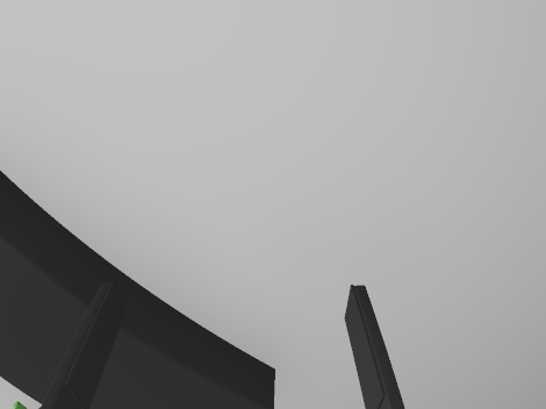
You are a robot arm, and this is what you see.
Query: What distance separates the box at (x=40, y=300) from the camera?
Result: 10.6 centimetres.
Query: What distance separates the point at (x=495, y=198) from the camera?
Result: 10.7 centimetres.
Query: What distance separates the point at (x=100, y=266) from the camera?
Result: 11.9 centimetres.
Query: What distance separates the point at (x=243, y=231) from the camera?
Result: 11.5 centimetres.
